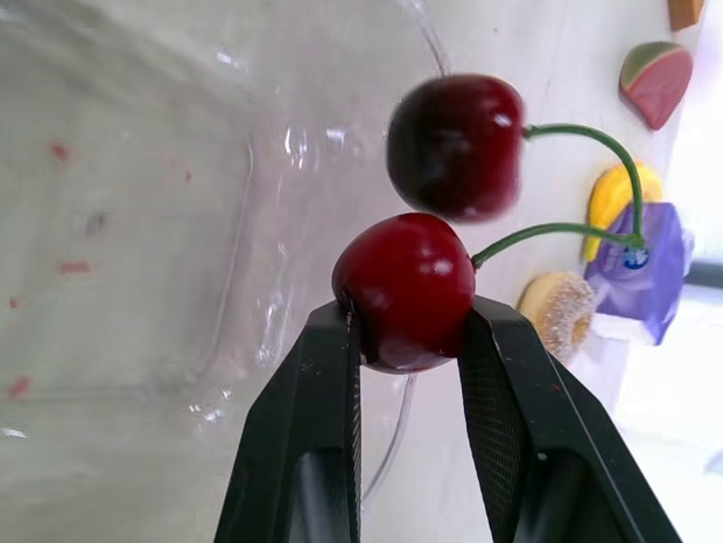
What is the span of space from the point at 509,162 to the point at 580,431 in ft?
0.182

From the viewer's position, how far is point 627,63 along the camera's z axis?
0.442 m

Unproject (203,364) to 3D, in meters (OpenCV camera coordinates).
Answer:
(-0.057, 0.034, 0.166)

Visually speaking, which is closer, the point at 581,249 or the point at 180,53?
the point at 180,53

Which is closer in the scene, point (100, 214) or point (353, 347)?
point (353, 347)

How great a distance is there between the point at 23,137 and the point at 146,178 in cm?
3.2

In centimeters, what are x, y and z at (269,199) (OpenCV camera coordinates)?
(-3.5, -2.7, 17.4)

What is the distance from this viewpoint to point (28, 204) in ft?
0.400

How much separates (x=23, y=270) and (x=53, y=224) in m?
0.014

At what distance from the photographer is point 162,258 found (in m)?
0.150

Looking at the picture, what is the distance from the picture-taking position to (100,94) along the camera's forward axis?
0.129 m

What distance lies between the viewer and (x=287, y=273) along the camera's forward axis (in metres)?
0.184

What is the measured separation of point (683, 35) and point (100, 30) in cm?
72.4

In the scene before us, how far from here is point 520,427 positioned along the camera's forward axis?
0.060 metres

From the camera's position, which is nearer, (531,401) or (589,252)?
(531,401)

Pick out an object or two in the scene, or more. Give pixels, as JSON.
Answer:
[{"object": "clear bowl", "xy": [241, 225]}]

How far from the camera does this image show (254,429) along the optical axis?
0.064 metres

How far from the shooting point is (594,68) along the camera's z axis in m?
0.388
